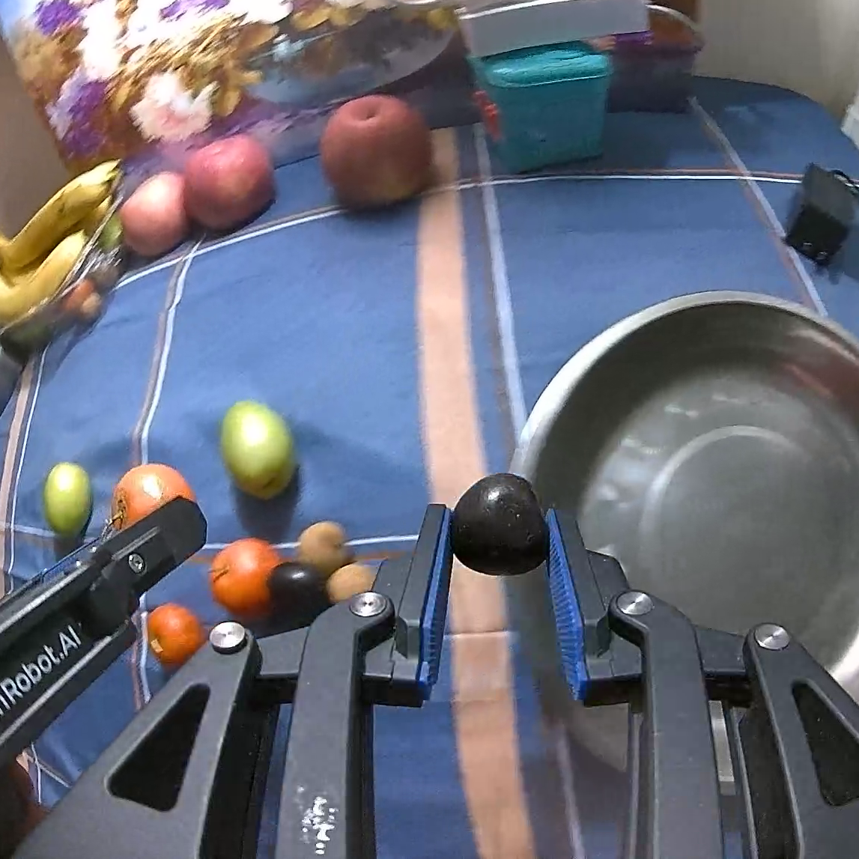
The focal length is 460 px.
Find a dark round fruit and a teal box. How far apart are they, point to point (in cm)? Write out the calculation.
Dark round fruit: at (497, 522), depth ≈ 10.9 cm
Teal box: at (543, 99), depth ≈ 24.0 cm
Gap in the image plane ≈ 21.8 cm
Depth gap = 24.0 - 10.9 = 13.1 cm
Total distance = √(gap in the image plane² + depth gap²) = √(21.8² + 13.1²) = 25.4 cm
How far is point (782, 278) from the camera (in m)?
0.245
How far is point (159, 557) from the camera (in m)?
0.086
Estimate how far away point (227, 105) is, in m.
0.272
